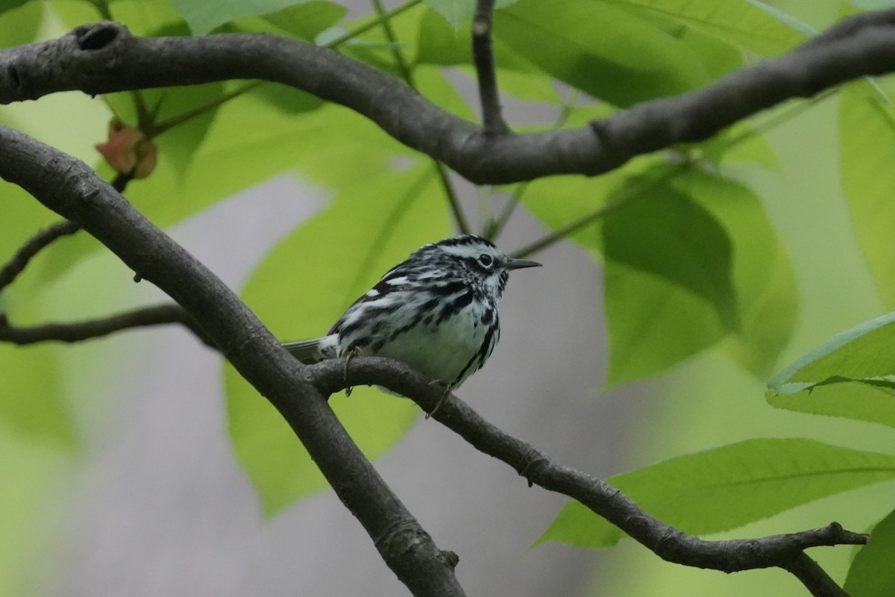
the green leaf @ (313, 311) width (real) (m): 0.09
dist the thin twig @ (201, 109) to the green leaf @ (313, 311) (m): 0.11
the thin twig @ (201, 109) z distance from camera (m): 0.57
